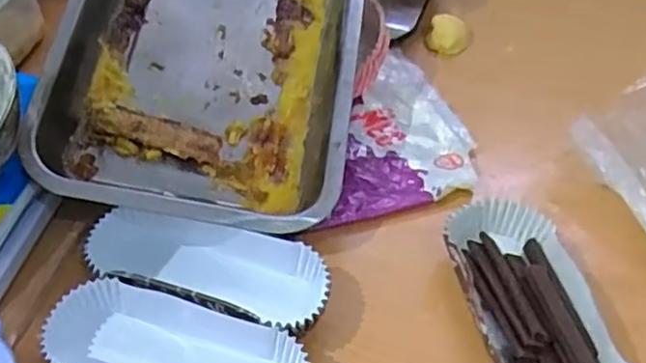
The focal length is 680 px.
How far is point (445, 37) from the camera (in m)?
0.551
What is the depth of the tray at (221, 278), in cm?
41.2
